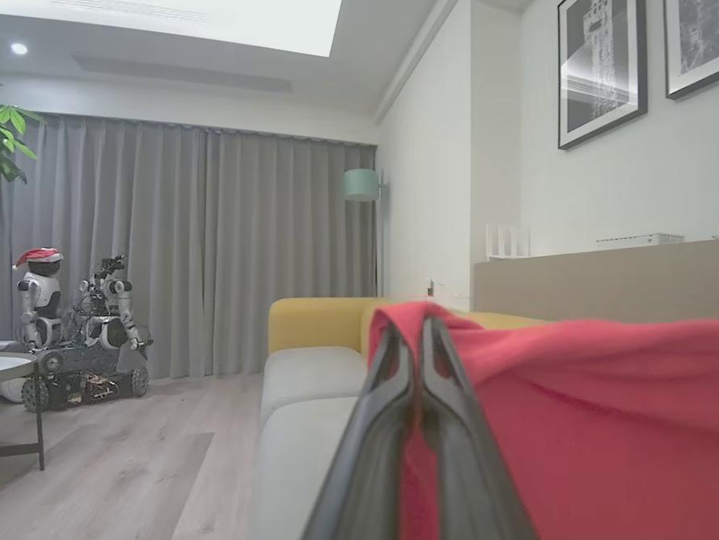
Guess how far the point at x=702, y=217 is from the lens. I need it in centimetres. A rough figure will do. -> About 100 centimetres from the camera.
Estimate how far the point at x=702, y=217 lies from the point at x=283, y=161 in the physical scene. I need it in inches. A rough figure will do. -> ~128 inches
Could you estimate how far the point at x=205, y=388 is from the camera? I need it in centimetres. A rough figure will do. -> About 305 centimetres.
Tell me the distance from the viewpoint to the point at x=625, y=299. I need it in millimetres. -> It's roughly 951 millimetres from the lens.
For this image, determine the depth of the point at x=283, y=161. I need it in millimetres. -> Depth: 3690 millimetres.
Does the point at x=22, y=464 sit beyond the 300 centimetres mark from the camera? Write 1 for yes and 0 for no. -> 0
